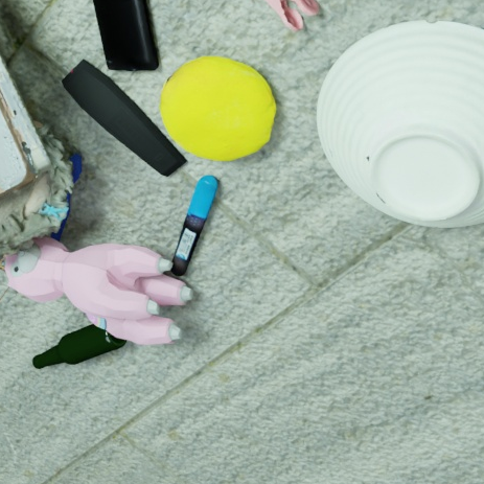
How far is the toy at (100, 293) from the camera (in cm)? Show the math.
Edges: (5, 257), (181, 336)
True span parallel to the image plane: about 17.6 cm
Apparent span = sqrt((181 - 5)^2 + (336 - 257)^2) = 193 px
Focal length: about 960 px
Distance = focal length * true span / apparent span = 960 * 17.6 / 193 = 87.5 cm
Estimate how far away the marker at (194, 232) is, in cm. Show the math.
Edges: (211, 175), (177, 276)
True span parallel to the image plane: about 9.4 cm
Apparent span = sqrt((211 - 177)^2 + (276 - 175)^2) = 107 px
Distance = focal length * true span / apparent span = 960 * 9.4 / 107 = 84.3 cm
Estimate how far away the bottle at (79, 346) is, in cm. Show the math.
Edges: (32, 363), (111, 334)
True span parallel to the image plane: about 8.5 cm
Apparent span = sqrt((111 - 32)^2 + (363 - 334)^2) = 84 px
Distance = focal length * true span / apparent span = 960 * 8.5 / 84 = 97.1 cm
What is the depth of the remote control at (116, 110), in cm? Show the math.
Edges: (71, 70), (178, 169)
True span parallel to the image plane: about 12.4 cm
Apparent span = sqrt((178 - 71)^2 + (169 - 70)^2) = 146 px
Distance = focal length * true span / apparent span = 960 * 12.4 / 146 = 81.5 cm
